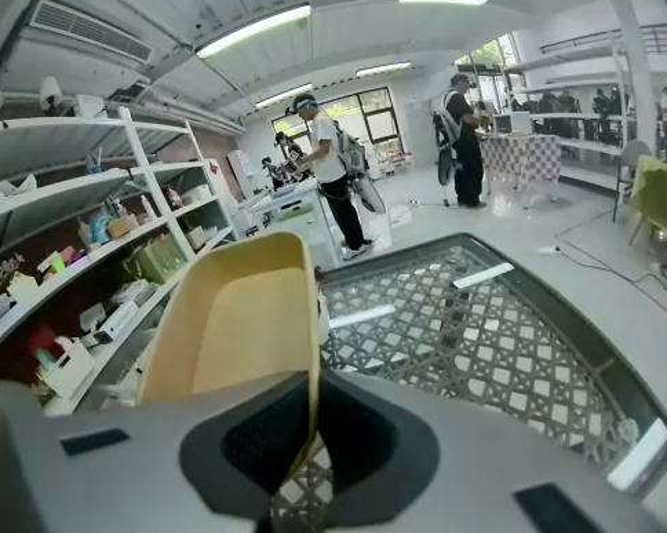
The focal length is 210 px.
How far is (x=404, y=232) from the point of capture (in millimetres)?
2257

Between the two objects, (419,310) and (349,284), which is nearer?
(419,310)

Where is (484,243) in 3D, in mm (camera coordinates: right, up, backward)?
(382, 59, -471)

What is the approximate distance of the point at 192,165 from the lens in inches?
69.94

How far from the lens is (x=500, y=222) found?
183.8 cm

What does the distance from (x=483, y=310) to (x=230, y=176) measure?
5.19 metres

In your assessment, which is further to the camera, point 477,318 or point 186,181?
point 186,181

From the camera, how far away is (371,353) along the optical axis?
1.097 feet

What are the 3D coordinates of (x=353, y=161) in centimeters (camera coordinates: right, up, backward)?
(18.0, 88.3, -165.4)

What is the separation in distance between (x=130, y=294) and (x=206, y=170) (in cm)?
175.2

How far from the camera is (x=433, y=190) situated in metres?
3.26

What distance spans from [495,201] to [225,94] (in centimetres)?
496.6

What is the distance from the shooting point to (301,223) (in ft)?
5.68

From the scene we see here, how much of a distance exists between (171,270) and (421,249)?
1599 mm

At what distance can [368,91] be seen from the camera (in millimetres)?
4458

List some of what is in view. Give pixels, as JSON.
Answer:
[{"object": "container", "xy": [226, 324]}]

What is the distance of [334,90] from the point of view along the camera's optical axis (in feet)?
14.50
